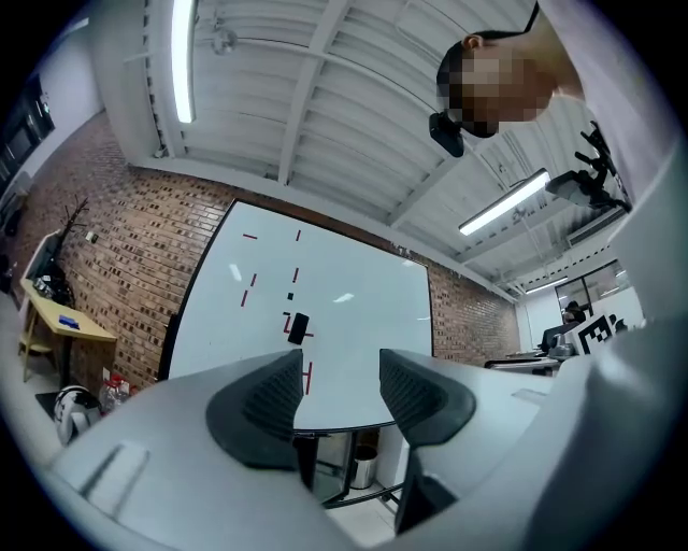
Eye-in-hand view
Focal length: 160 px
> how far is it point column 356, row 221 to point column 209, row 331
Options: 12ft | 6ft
6ft
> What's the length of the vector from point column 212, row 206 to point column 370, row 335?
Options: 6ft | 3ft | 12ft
6ft
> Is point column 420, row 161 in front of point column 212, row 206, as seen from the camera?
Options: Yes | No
No
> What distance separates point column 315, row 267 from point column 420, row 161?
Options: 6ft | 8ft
6ft
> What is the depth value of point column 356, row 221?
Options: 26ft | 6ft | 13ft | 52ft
6ft
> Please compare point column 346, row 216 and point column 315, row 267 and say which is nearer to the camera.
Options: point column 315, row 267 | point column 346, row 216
point column 315, row 267
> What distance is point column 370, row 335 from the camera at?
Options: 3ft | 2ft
2ft
